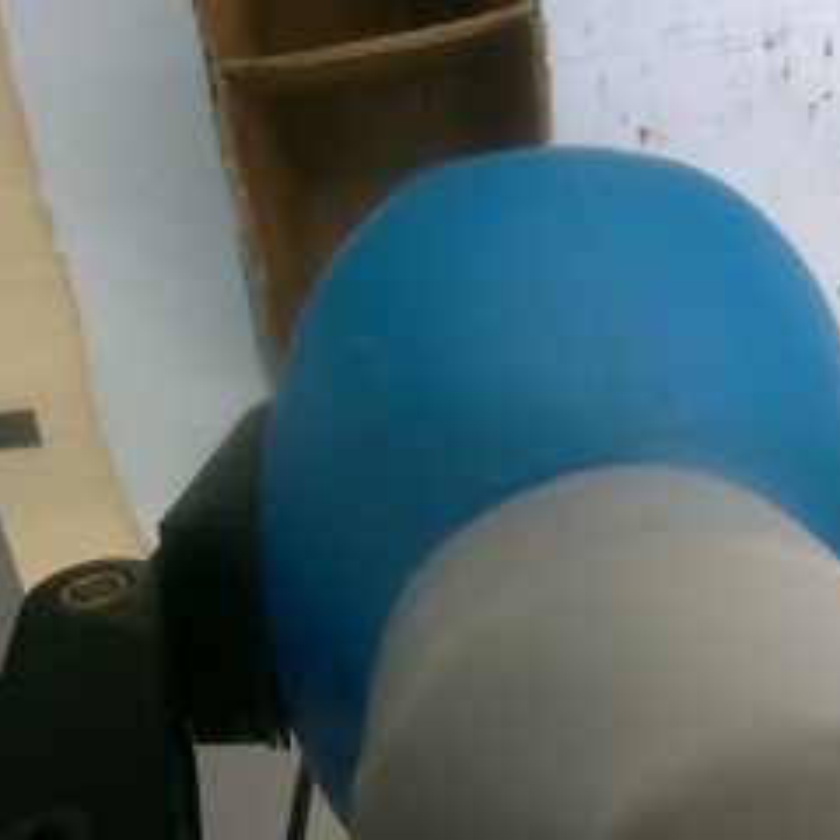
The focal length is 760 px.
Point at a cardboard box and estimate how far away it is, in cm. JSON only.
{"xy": [362, 106], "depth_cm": 37.5}
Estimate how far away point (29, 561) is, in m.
0.457
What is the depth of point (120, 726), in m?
0.066
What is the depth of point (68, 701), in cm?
6.8
